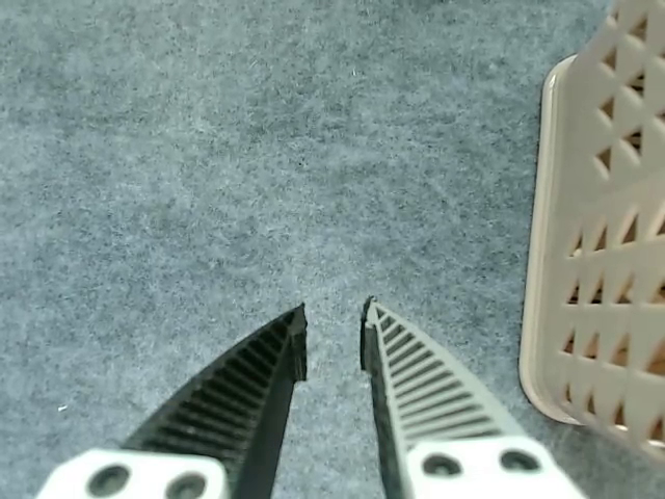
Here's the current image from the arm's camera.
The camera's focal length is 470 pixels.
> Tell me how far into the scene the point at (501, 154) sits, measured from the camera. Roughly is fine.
about 19 cm
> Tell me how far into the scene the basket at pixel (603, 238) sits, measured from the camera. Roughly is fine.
about 13 cm
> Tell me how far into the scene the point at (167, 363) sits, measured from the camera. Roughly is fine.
about 19 cm
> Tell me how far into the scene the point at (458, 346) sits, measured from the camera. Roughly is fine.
about 18 cm
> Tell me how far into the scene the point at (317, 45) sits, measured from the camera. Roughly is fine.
about 20 cm
